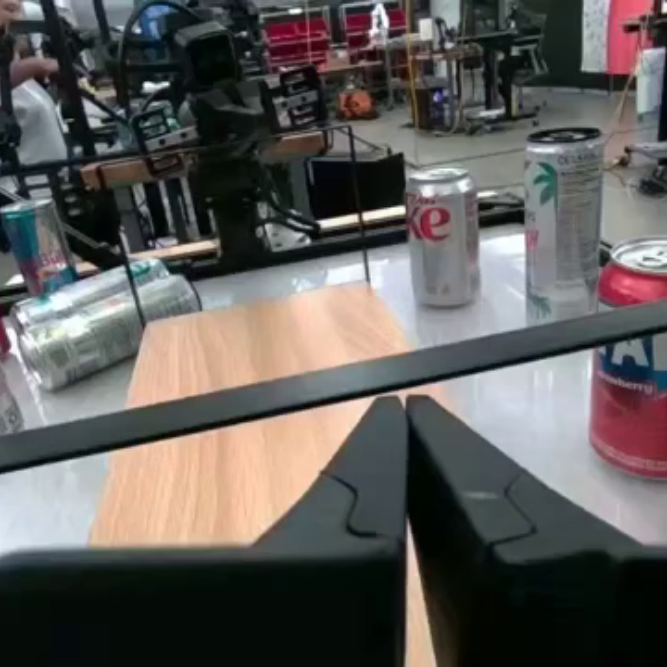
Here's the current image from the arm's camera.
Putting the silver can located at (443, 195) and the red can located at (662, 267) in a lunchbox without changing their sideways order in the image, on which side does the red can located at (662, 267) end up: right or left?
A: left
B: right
B
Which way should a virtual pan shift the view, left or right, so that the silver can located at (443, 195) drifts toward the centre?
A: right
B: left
A
